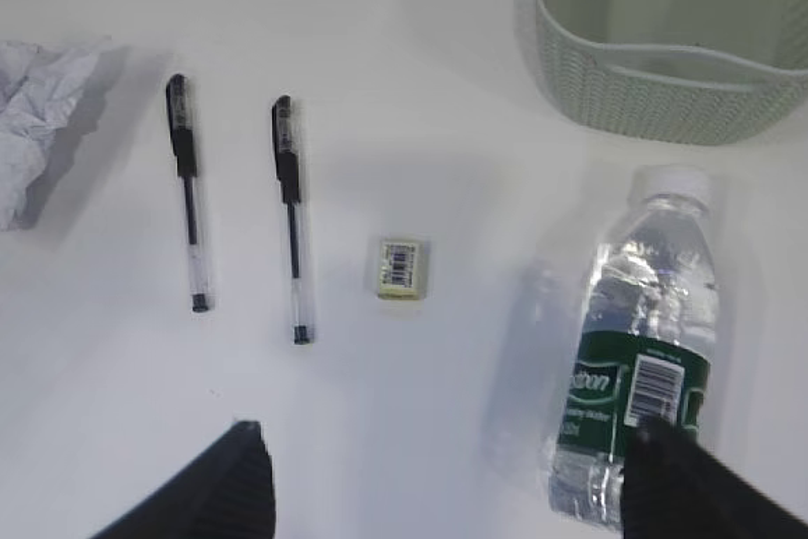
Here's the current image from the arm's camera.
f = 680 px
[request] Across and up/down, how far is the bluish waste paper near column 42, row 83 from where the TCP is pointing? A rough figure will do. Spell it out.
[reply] Two hundred twenty-one millimetres left, twenty millimetres up.
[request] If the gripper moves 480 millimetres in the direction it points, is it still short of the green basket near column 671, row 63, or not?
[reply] No.
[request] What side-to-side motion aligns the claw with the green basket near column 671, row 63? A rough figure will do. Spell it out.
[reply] One hundred five millimetres right.
